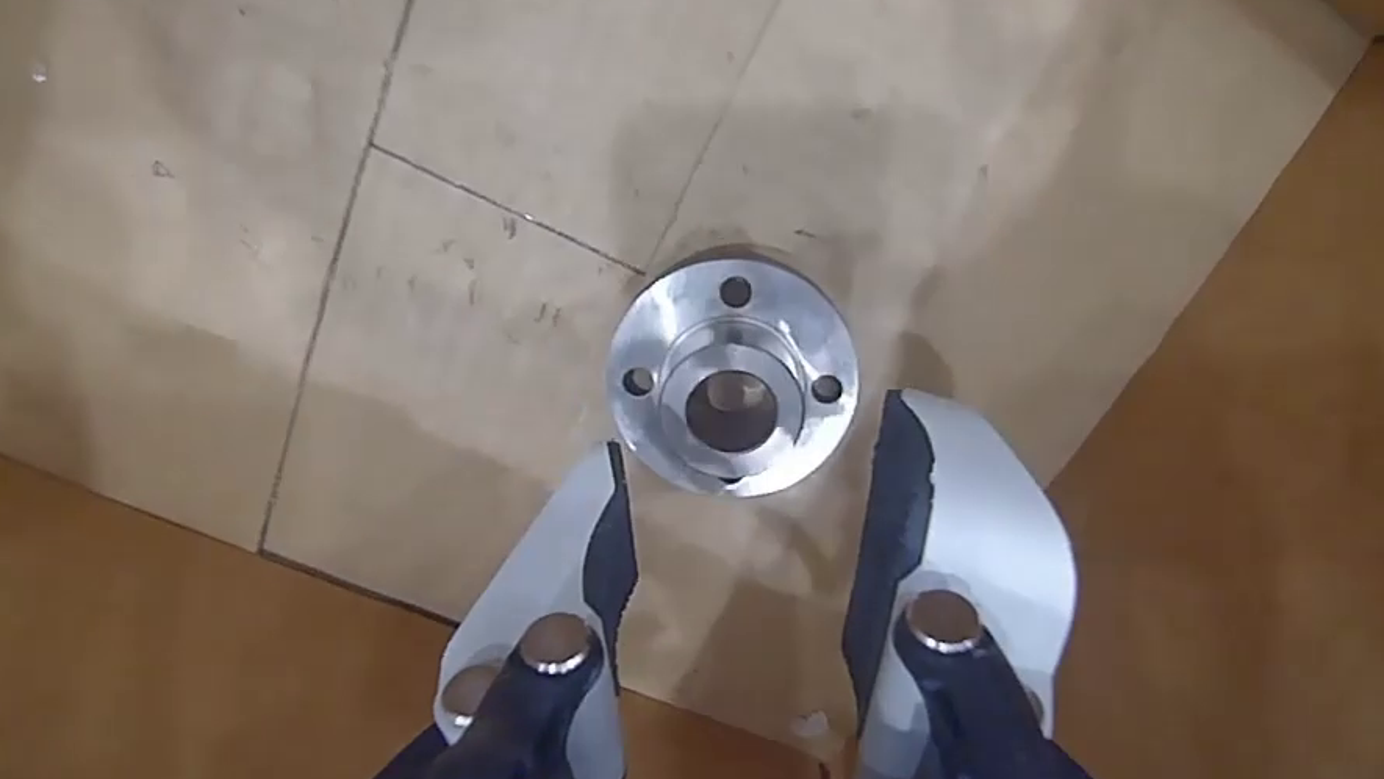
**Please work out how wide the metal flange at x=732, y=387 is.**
Looks like 0.053 meters.

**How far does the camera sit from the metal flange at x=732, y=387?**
The metal flange at x=732, y=387 sits about 0.161 meters away.

